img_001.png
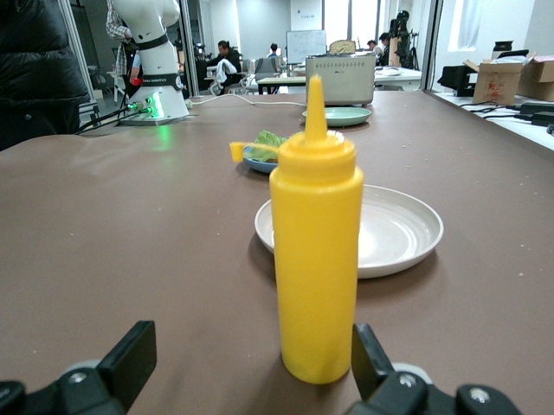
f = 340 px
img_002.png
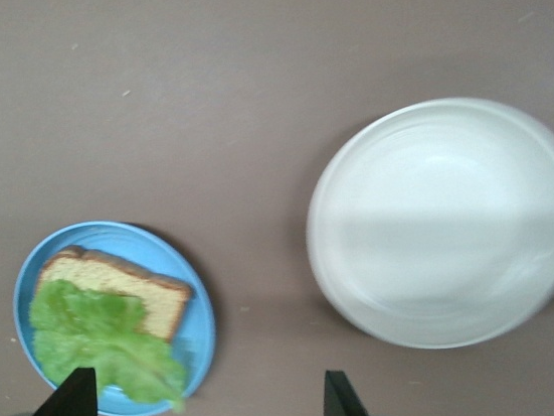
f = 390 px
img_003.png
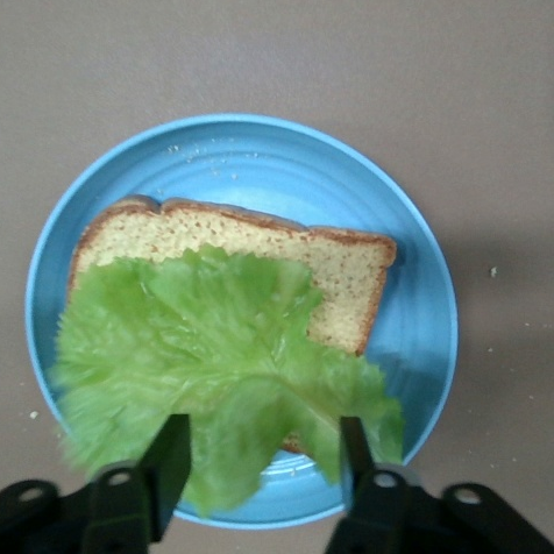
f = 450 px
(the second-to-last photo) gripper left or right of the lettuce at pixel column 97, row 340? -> right
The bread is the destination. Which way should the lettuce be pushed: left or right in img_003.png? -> right
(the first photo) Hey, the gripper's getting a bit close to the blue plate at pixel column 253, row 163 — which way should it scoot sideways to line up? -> left
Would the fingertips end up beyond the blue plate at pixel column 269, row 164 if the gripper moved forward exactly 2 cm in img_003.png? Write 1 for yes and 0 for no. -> 0
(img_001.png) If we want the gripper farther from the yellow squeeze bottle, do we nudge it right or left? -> left
